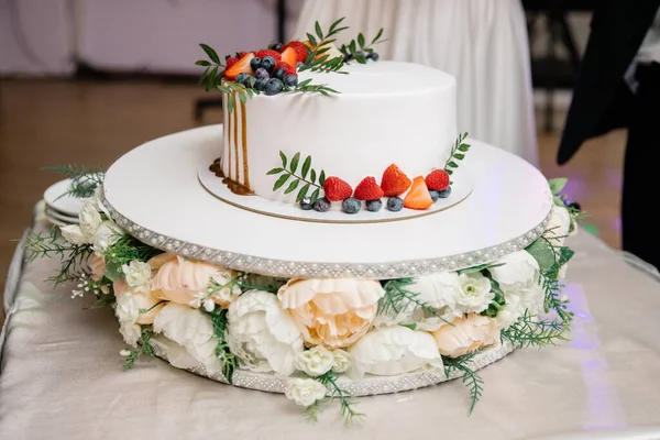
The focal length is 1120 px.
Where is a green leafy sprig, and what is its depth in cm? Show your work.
Location: (59, 251)
Endpoints: (26, 238), (85, 267)
Span in the image = √((85 − 26)² + (267 − 238)²) = 66 px
True span ≈ 7.3 cm
Distance = focal length × true span ÷ span in the image = 1120 × 7.3 ÷ 66 = 123.9 cm
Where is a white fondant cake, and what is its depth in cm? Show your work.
Location: (344, 125)
Endpoints: (223, 147), (454, 106)
Span in the image = √((454 − 223)² + (147 − 106)²) = 235 px
True span ≈ 24.5 cm
Distance = focal length × true span ÷ span in the image = 1120 × 24.5 ÷ 235 = 116.8 cm
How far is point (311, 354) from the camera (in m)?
1.045
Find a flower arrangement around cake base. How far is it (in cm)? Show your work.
Location: (316, 308)
Endpoints: (30, 255), (567, 326)
Span in the image = √((567 − 30)² + (326 − 255)²) = 542 px
True span ≈ 51.7 cm
Distance = focal length × true span ÷ span in the image = 1120 × 51.7 ÷ 542 = 106.8 cm
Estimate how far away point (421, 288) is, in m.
1.044
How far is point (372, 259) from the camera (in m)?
1.046
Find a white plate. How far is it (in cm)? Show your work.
Location: (63, 200)
Endpoints: (48, 187), (79, 211)
Span in the image = √((79 − 48)² + (211 − 187)²) = 39 px
True span ≈ 4.9 cm
Distance = focal length × true span ÷ span in the image = 1120 × 4.9 ÷ 39 = 140.7 cm
